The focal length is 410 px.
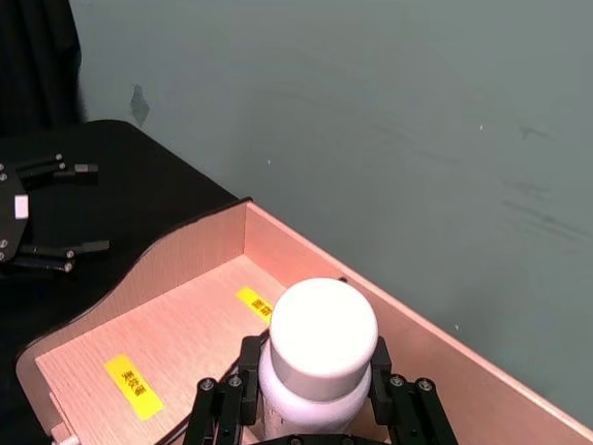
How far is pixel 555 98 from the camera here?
0.938 feet

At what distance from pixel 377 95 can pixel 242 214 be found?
173 mm

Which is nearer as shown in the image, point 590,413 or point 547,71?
point 547,71

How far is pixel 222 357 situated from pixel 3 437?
0.575 feet

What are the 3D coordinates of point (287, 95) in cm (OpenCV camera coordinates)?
(-1.0, -14.5, 46.3)

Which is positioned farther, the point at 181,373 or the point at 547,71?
the point at 547,71

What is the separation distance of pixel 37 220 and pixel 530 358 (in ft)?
1.837

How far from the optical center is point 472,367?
0.747 ft

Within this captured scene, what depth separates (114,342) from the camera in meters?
0.269

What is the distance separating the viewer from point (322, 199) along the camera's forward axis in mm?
484

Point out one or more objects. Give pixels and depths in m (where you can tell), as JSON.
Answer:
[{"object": "tiered storage box", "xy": [172, 336], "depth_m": 0.279}, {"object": "facial cleanser", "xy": [322, 331]}]

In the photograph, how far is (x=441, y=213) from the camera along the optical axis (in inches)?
14.97

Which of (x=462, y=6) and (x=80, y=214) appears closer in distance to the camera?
(x=462, y=6)

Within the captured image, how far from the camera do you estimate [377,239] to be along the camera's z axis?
0.446 meters

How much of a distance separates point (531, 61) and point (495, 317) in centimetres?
22.5

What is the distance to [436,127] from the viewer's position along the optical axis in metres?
0.354

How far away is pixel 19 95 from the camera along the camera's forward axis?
2.624 feet

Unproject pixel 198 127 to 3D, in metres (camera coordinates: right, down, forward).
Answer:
(-0.147, -0.143, 0.611)
